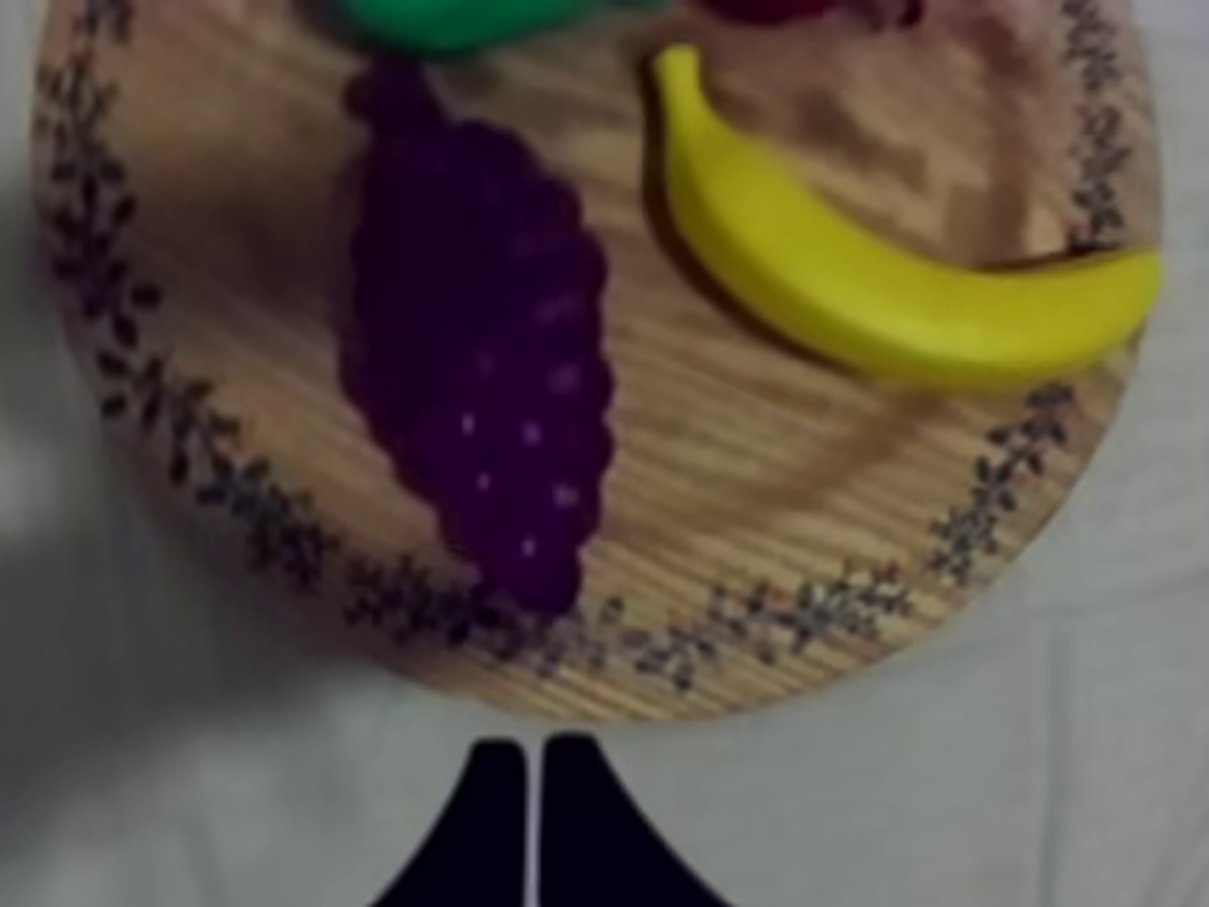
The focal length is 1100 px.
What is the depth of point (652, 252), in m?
0.284
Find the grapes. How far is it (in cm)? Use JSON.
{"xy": [477, 353], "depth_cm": 22.8}
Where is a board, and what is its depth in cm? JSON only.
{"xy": [832, 480], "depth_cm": 29.6}
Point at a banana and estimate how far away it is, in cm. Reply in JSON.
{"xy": [889, 285], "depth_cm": 25.4}
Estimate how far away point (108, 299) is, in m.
0.262
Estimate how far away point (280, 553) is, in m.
0.277
